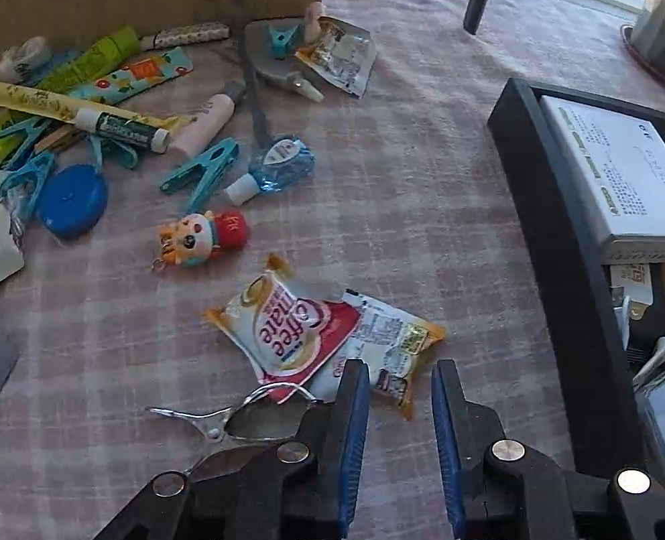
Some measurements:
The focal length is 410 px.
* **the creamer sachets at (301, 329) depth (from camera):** 202 millimetres.
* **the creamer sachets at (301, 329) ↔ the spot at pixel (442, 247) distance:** 97 millimetres.
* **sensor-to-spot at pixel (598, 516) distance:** 54 millimetres.
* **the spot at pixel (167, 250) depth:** 214 millimetres.
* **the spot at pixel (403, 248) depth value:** 235 millimetres.
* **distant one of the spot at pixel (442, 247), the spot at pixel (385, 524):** The spot at pixel (442, 247).
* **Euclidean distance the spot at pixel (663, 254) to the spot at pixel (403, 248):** 181 millimetres.
